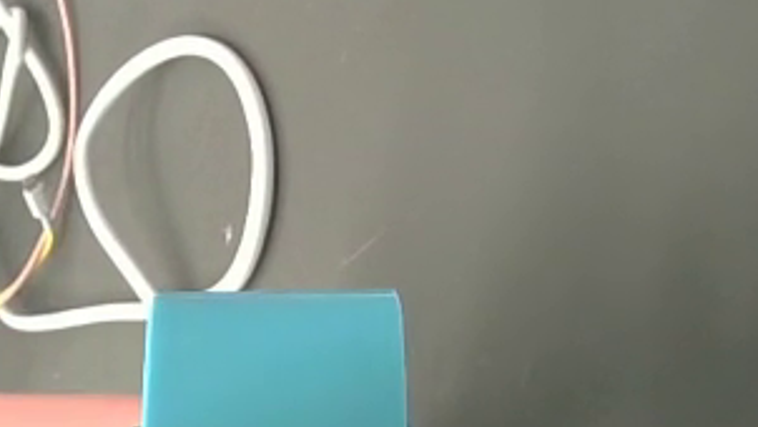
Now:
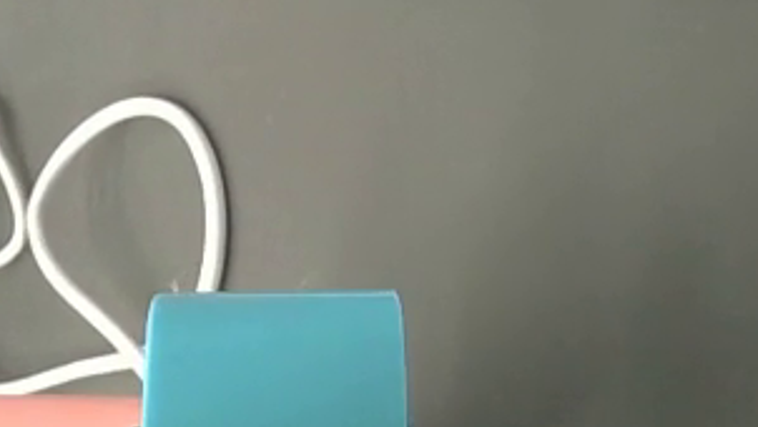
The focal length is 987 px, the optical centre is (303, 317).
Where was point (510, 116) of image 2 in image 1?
[625, 74]
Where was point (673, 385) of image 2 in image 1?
out of view
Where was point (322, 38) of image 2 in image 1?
out of view
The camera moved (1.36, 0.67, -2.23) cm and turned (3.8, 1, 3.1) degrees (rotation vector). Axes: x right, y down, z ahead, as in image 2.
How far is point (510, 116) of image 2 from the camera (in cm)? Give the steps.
Match in image 1: (625, 74)
Lens distortion: small
Without the rotation = (625, 74) rotated by (-3.8, -1, -3.1) degrees = (590, 127)
Shift in x = 590 − 510 = 80 px
Pixels from centre = 590 − 303 = 287 px
Depth = (focal length × move right − pixels from centre × move ahead) ÷ shift = (987 × 1.36 − 287 × (-2.23)) ÷ 80 = (1342.32 − (-640.01)) ÷ 80 = 1982.33 ÷ 80 = 24.8 cm
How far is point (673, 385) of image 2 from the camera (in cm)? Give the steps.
Match in image 1: out of view, so can't triangulate
Depth ≈ 21.0 cm
